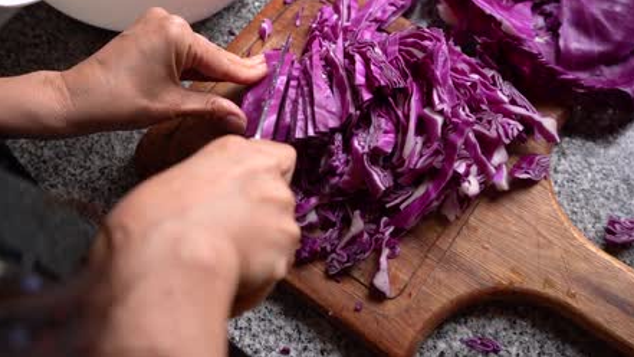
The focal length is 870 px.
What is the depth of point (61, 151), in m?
0.770
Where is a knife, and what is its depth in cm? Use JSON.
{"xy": [272, 88], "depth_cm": 70.6}
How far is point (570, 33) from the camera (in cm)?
75.6
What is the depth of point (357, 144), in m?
0.686
